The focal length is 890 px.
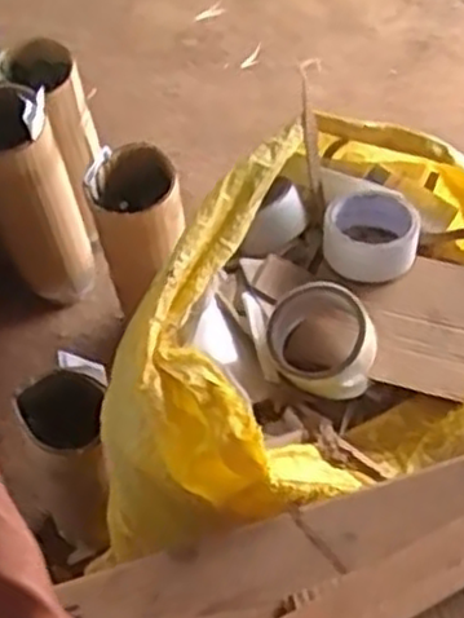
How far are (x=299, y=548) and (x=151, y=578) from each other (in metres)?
0.111

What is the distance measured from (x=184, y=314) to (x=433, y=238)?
263 millimetres

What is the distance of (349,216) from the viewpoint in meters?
0.872

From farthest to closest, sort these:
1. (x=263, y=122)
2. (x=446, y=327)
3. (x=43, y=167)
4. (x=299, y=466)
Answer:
1. (x=263, y=122)
2. (x=43, y=167)
3. (x=446, y=327)
4. (x=299, y=466)

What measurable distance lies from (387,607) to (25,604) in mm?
310

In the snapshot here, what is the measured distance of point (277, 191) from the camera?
0.897 meters

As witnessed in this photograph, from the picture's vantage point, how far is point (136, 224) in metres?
1.258

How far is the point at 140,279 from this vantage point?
134.1 centimetres

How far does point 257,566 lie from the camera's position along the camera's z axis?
650 millimetres

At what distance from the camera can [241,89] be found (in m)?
1.934

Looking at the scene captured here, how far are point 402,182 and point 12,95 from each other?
651 millimetres

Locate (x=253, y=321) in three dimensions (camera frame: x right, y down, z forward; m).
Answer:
(0.020, 0.011, 0.795)

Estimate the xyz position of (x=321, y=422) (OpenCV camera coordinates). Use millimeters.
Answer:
(76, 96, 748)

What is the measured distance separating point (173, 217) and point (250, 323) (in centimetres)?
48.9

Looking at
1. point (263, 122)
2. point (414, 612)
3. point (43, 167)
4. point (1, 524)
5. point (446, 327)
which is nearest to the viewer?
point (1, 524)

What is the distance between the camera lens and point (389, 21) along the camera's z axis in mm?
2001

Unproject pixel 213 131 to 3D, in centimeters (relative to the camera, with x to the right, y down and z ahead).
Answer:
(-3.8, -38.7, 193.1)

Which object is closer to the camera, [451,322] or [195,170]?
[451,322]

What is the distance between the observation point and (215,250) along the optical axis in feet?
2.642

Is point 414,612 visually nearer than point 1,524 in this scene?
No

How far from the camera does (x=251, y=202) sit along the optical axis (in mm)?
821

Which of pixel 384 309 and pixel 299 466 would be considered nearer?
pixel 299 466

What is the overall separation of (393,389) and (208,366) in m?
0.161
